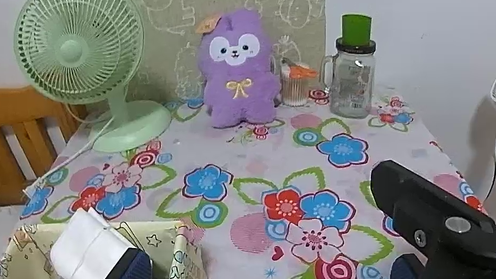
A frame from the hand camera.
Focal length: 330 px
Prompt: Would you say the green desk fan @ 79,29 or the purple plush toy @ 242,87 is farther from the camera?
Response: The purple plush toy, it's more distant.

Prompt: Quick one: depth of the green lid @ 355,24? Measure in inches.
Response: Roughly 19.9 in.

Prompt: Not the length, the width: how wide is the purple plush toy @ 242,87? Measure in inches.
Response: Close to 4.9 in.

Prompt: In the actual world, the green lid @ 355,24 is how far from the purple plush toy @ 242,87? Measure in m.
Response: Roughly 0.223 m in a straight line.

